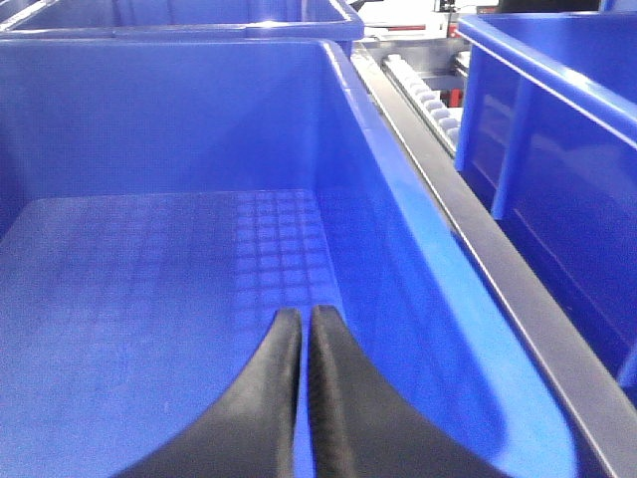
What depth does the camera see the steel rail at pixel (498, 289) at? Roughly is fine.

40 centimetres

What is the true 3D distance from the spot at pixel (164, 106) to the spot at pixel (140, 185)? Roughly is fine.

9 centimetres

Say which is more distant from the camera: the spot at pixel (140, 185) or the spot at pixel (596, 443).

the spot at pixel (140, 185)

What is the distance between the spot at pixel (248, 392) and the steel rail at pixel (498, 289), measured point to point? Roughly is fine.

36 centimetres

